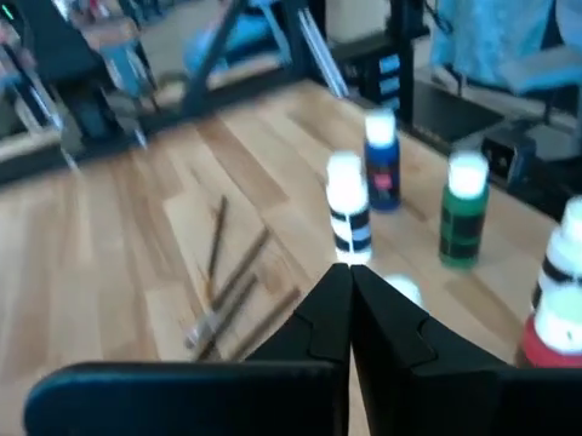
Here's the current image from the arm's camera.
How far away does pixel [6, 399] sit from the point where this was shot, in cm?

about 31.9 cm

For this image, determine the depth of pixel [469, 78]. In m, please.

about 2.235 m

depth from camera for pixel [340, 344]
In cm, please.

about 6.4 cm

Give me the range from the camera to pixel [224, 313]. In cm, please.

about 34.2 cm

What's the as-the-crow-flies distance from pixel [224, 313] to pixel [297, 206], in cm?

about 14.9 cm

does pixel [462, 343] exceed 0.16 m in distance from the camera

no

